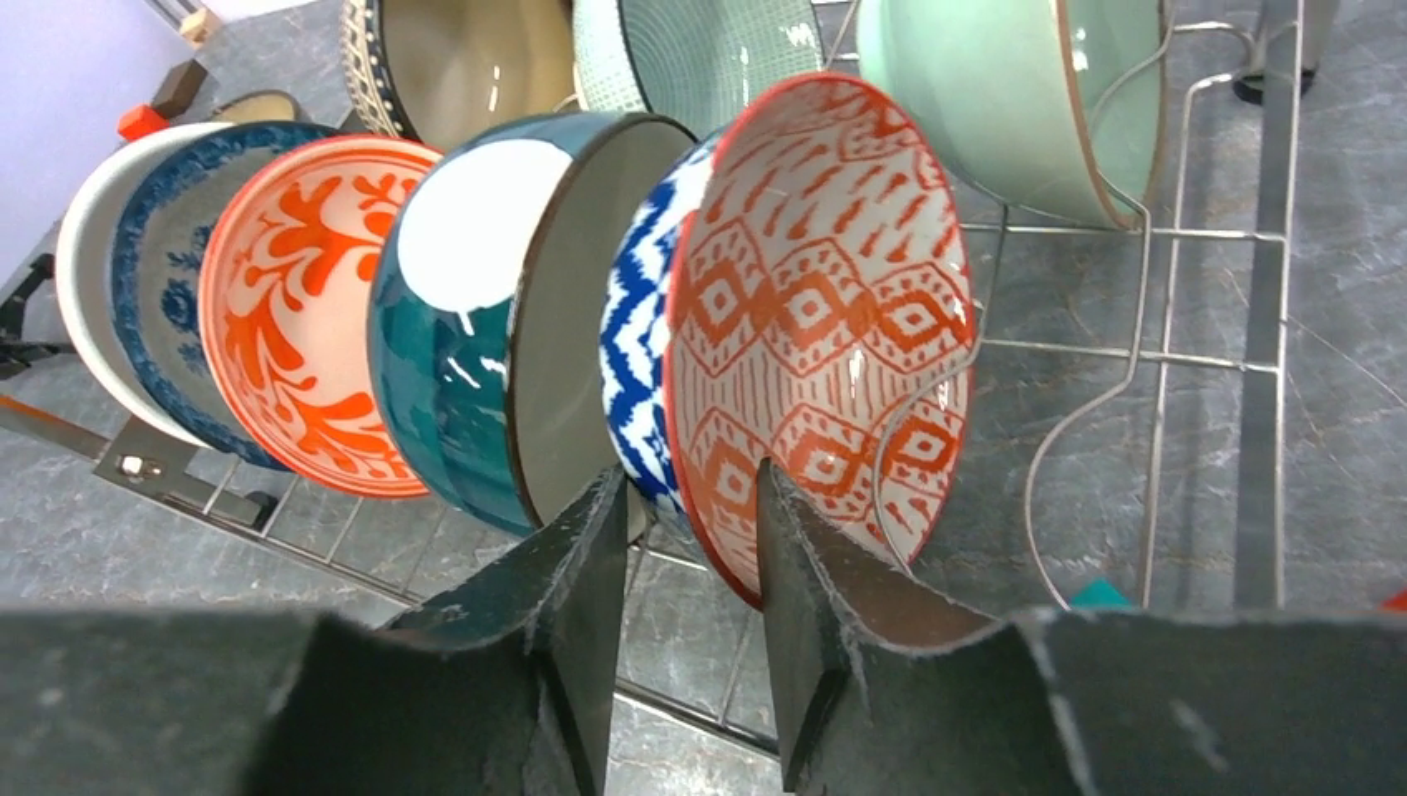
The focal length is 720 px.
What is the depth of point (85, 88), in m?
0.681
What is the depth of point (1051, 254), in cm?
25.8
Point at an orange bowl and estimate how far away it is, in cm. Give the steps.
Pixel: (306, 223)
Endpoints: (310, 478), (321, 141)
Apparent size = √((321 - 310)² + (478 - 141)²) = 337 px
Actual size ≈ 9.7 cm
Distance = focal length · actual size / apparent size = 720 · 9.7 / 337 = 20.7 cm
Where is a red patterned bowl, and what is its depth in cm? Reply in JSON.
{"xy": [818, 305], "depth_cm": 18.9}
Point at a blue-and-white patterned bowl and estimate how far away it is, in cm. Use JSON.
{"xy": [188, 189], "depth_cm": 21.4}
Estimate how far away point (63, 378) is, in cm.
47.0
